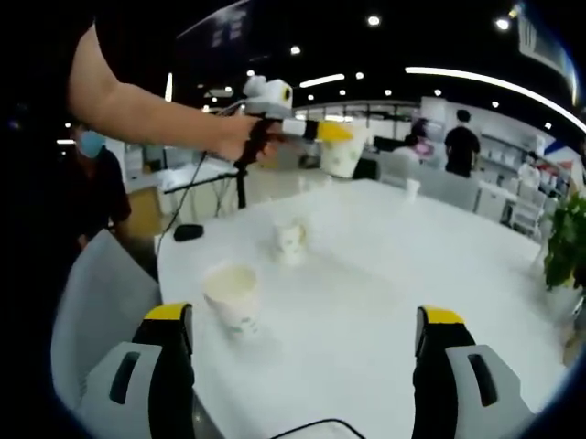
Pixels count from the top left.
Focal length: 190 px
(1) Is the distance from the camera to the surface at column 258, row 140 smaller than the distance from the camera to the surface at column 269, row 385?
Solution: No.
(2) Is the distance from the camera to the surface at column 276, row 120 smaller than the distance from the camera to the surface at column 402, row 166?
Solution: Yes.
(3) Is the distance from the camera to the surface at column 431, row 159 smaller than the distance from the camera to the surface at column 374, row 337?
Solution: No.
(4) Distance of the surface at column 289, row 130 from the lens?
Solution: ~10 inches.
